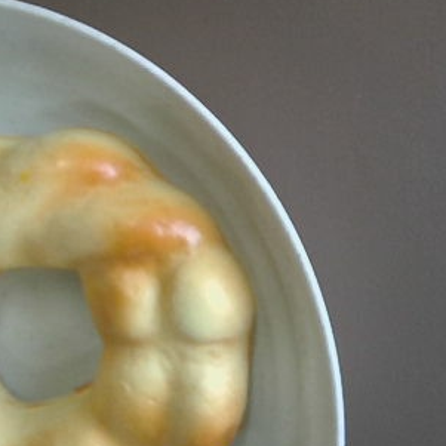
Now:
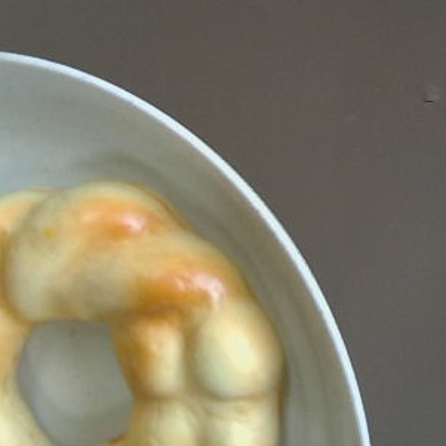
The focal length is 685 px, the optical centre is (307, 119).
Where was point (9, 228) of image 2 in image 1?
moved
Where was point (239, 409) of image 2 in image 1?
moved
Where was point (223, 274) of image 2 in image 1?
moved
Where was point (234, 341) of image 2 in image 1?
moved
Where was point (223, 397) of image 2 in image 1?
moved
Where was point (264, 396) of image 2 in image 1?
moved
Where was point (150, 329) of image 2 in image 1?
moved
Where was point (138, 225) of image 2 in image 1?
moved
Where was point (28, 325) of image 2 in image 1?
moved
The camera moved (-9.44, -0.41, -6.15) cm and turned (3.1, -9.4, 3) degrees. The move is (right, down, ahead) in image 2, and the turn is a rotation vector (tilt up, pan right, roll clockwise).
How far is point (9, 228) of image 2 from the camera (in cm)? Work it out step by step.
Match in image 1: it moved, so can't triangulate
Depth: about 17.4 cm
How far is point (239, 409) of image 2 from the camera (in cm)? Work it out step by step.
Match in image 1: it moved, so can't triangulate
Depth: about 15.9 cm
